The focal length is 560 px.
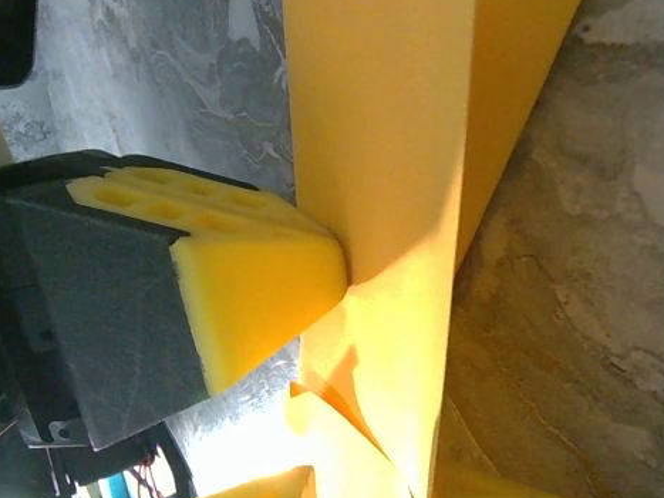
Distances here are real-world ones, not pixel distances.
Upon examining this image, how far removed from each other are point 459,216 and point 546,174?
0.02 m

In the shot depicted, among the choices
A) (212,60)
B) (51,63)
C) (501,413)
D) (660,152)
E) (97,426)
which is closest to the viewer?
(660,152)

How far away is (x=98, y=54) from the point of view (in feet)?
1.12

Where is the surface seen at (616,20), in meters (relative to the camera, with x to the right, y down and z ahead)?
(0.034, -0.028, 0.066)

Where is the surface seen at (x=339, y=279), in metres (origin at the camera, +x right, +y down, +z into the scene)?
(0.002, 0.007, 0.126)

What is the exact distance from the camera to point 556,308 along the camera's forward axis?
0.08 metres

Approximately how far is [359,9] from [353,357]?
74mm

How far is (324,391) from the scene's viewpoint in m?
0.15

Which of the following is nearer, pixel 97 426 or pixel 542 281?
pixel 542 281

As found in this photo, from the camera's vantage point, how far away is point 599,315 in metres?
0.08

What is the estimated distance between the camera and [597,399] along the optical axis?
7.8 centimetres

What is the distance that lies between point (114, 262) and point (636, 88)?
0.09 metres

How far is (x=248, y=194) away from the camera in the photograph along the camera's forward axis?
14.6 cm

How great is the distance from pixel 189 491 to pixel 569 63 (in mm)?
410

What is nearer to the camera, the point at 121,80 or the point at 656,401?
the point at 656,401

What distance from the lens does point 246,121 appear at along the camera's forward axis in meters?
0.17

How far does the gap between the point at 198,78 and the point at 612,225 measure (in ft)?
0.53

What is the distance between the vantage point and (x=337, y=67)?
0.372ft

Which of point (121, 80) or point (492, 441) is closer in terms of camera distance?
point (492, 441)

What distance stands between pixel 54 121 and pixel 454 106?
64.6 cm

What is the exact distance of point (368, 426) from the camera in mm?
130

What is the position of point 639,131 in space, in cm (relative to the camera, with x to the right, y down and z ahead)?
(3.7, -1.4, 6.6)

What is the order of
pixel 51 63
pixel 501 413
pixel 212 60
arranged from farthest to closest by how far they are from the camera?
pixel 51 63 → pixel 212 60 → pixel 501 413
